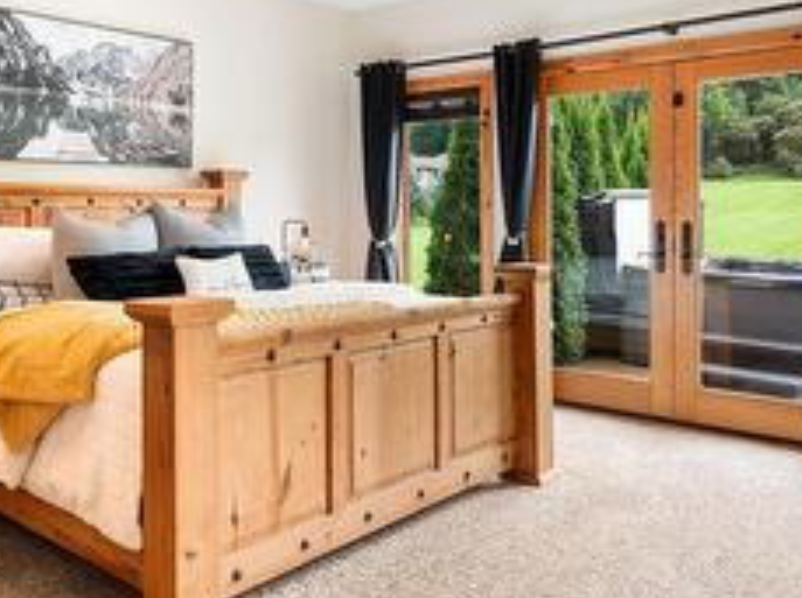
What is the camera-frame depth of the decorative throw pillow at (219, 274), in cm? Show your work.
Opposite edges: (179, 275), (249, 274)
Actual span parallel to the image plane ≈ 32.5 cm
Span in pixels = √((249 − 179)² + (275 − 274)²) = 70 px
Focal length ≈ 820 px
Depth = focal length × actual span / span in pixels = 820 × 32.5 / 70 = 380.7 cm
